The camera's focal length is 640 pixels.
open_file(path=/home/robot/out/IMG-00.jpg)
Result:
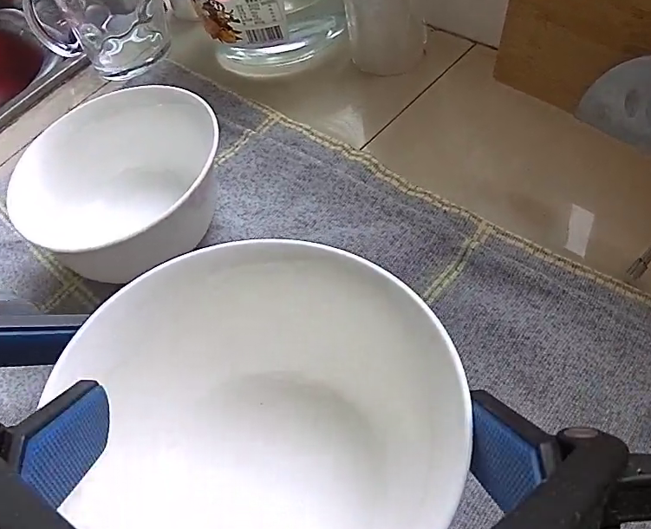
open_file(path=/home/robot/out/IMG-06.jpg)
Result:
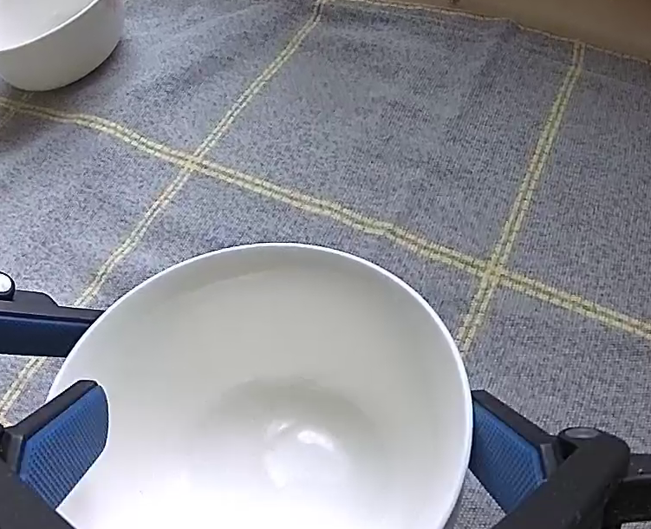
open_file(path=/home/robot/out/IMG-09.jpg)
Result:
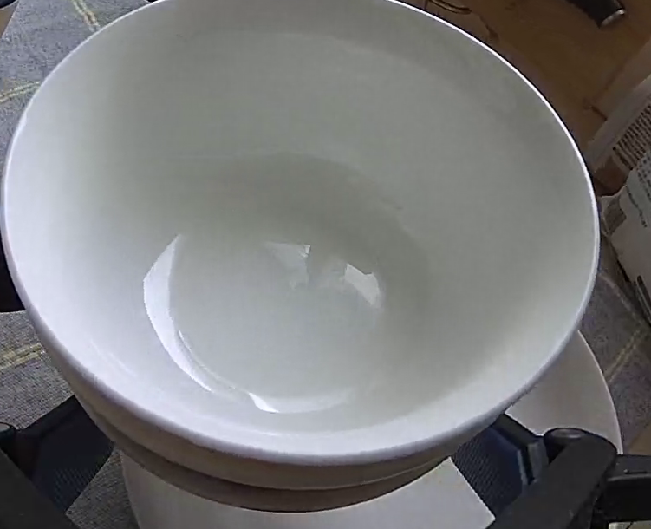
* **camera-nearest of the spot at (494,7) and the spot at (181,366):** the spot at (181,366)
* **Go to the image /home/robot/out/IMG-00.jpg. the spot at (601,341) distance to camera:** 0.256 metres
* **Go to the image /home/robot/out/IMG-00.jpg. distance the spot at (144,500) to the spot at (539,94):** 0.232 metres
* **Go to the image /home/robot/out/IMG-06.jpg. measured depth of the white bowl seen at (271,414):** 0.166 metres
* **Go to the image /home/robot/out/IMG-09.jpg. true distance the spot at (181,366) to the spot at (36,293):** 0.046 metres
